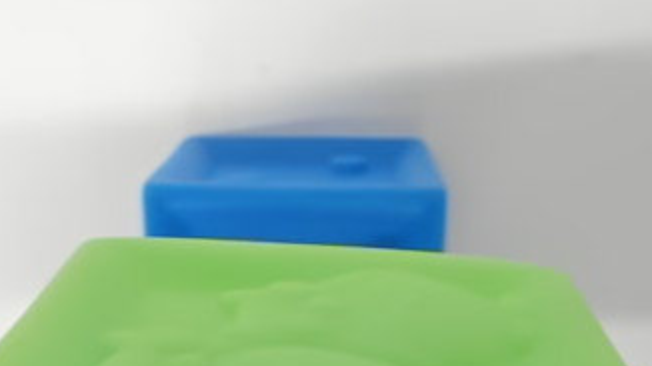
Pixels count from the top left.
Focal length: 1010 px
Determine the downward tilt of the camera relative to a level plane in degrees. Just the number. 79
